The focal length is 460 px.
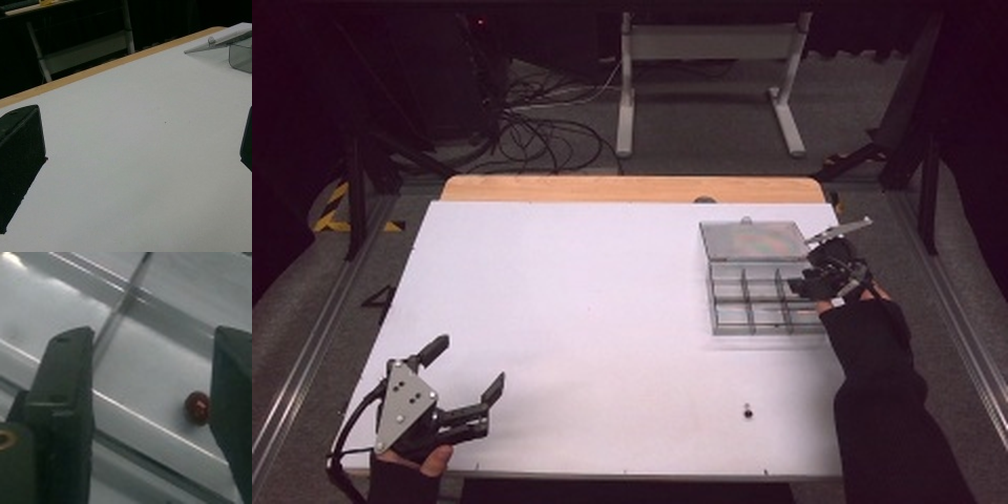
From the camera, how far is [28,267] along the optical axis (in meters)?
0.160

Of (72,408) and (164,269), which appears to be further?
(164,269)

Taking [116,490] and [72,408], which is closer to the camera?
[72,408]

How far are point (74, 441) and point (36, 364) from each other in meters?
0.084

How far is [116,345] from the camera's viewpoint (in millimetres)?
158

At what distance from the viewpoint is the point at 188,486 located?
5.69 inches

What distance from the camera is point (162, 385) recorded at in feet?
0.514

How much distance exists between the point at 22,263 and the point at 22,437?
106 mm

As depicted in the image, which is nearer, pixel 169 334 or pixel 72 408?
pixel 72 408

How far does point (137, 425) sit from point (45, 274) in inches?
2.45

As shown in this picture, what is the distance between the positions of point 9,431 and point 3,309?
0.095 metres

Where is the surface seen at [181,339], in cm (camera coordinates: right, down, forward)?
(1.9, -1.4, 16.0)

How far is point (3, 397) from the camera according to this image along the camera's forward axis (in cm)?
14.9

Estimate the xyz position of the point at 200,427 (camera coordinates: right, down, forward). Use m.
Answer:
(0.024, 0.016, 0.155)

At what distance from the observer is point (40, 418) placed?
72 mm

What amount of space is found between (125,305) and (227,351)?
7.6 cm

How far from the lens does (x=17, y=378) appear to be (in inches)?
5.94

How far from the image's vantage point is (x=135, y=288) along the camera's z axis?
159 millimetres

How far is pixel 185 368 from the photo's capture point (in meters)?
0.159

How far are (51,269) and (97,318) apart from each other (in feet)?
0.080

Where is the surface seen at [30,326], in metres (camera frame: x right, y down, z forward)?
(-0.033, -0.018, 0.156)
